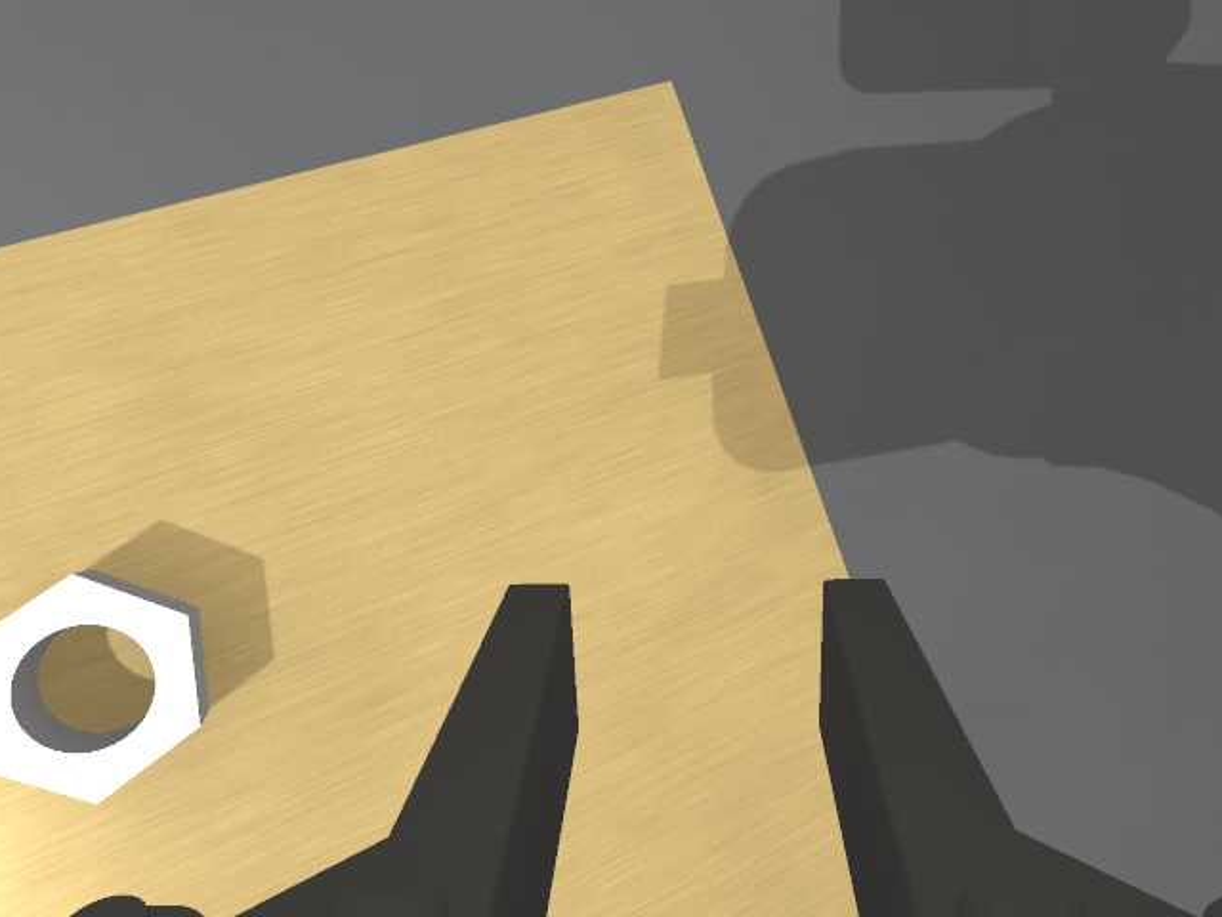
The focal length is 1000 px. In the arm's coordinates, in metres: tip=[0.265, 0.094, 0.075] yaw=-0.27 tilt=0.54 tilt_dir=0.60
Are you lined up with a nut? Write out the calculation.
Nut: at (44, 740)
Going straight down, the gripper lands at: (505, 590)
Offset right in the image ≈ -0.077 m
Offset up in the image ≈ -0.019 m
Image right, in the arm's axes = (cos(yaw), sin(yaw)) = (cos(-0.27), sin(-0.27)) = (0.964, -0.267)
Image up, in the arm's axes = (-sin(yaw), cos(yaw)) = (0.267, 0.964)
Move = offset right × image right + offset up × image up = -0.077 × (0.964, -0.267) + (-0.019) × (0.267, 0.964) = (-0.079, 0.002) m
Target = tip + move = (0.265, 0.094) + (-0.079, 0.002) = (0.186, 0.096) m
Distance to move = √((-0.079)² + 0.002²) = 0.079 m
Lined up (within 0.02 m)? 0.079 ≥ 0.02, so no
